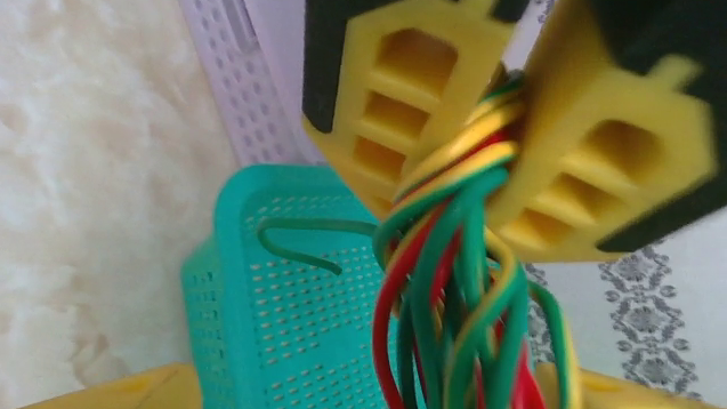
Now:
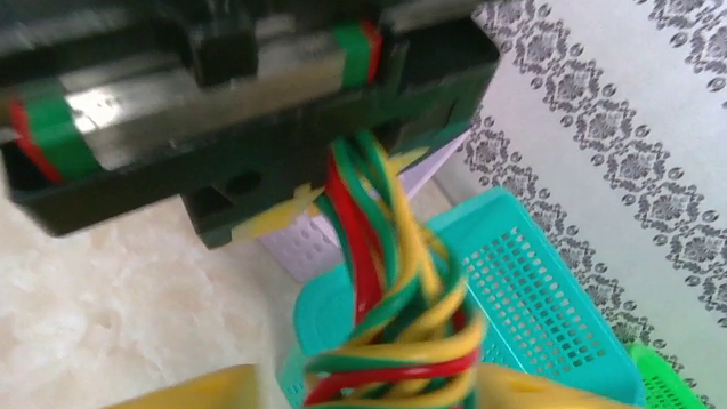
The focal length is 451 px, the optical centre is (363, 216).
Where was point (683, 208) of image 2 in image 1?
[647, 274]
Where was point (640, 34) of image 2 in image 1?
hidden
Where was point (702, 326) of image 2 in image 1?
hidden
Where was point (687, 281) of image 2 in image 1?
[619, 345]
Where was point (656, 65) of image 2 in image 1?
hidden
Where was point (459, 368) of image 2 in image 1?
moved
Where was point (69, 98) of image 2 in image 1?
out of view
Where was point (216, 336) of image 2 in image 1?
[132, 193]
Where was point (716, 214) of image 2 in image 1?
[674, 291]
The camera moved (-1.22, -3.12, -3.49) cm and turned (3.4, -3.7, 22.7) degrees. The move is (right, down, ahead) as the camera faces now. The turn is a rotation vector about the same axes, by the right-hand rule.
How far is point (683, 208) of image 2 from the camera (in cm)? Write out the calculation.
In image 1: (647, 274)
Lens distortion: small
Corrected for the turn = (647, 274) rotated by (-3.4, 3.7, -22.7) degrees = (695, 178)
Shift in y = 178 - 208 = -30 px
Pixels from centre = 178 - 216 = -38 px
Depth = (focal length * move down - pixels from centre * move ahead) / shift = (451 * (-3.12) - (-38) * (-3.49)) / (-30) = (-1407.12 - 132.62) / (-30) = -1539.74 / (-30) = 51.3 cm
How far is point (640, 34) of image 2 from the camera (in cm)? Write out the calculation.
In image 1: hidden, so can't triangulate
Depth ≈ 48.0 cm
